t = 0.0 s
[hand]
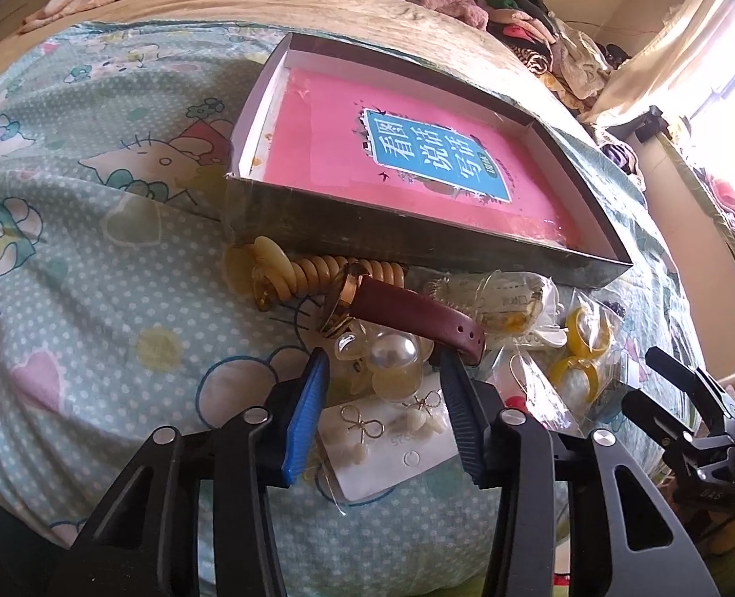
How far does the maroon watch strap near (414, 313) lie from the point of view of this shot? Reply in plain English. The maroon watch strap near (414, 313) sits 11.3 cm from the camera.
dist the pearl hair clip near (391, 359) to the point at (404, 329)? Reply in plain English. The 3D distance between the pearl hair clip near (391, 359) and the point at (404, 329) comes to 1.2 cm.
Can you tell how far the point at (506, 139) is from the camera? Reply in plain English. From where the picture was taken, the point at (506, 139) is about 30.5 cm away.
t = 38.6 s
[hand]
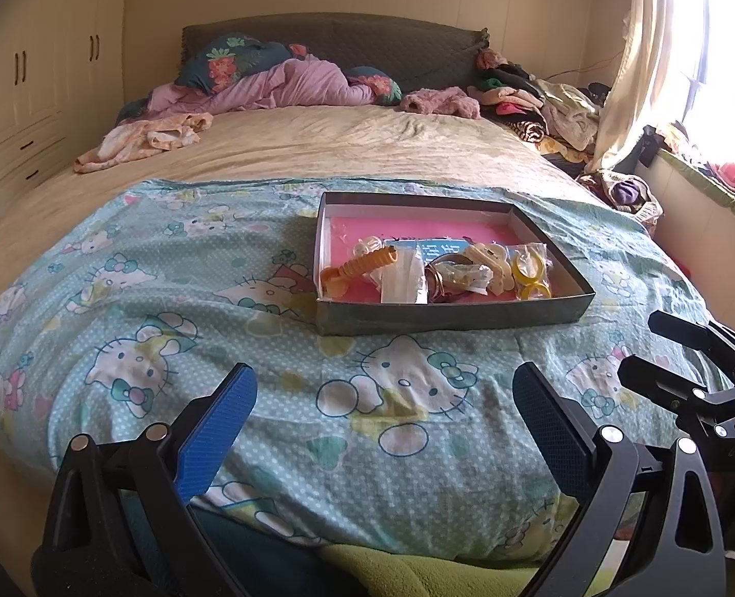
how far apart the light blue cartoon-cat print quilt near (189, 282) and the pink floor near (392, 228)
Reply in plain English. In the real scene, the light blue cartoon-cat print quilt near (189, 282) and the pink floor near (392, 228) are separated by 26.9 cm, point to point.
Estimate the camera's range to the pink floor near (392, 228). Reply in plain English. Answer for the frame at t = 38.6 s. The pink floor near (392, 228) appears at a camera distance of 42.2 cm.
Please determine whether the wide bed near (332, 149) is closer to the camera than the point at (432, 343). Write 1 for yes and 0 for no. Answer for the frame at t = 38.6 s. 0
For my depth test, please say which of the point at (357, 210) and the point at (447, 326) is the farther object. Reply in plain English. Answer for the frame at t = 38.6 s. Of the pair the point at (357, 210) and the point at (447, 326), the one farther out is the point at (357, 210).
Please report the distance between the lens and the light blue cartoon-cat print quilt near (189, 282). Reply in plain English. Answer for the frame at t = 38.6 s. In camera coordinates, the light blue cartoon-cat print quilt near (189, 282) has a depth of 31.3 cm.
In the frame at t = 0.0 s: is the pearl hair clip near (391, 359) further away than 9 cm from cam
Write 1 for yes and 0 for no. 1
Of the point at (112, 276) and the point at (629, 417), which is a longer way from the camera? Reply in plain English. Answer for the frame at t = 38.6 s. Between the point at (112, 276) and the point at (629, 417), the one lying at greater depth is the point at (112, 276).
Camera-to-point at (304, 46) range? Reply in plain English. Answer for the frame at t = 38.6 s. The camera sees the point at (304, 46) at a depth of 142.2 cm.
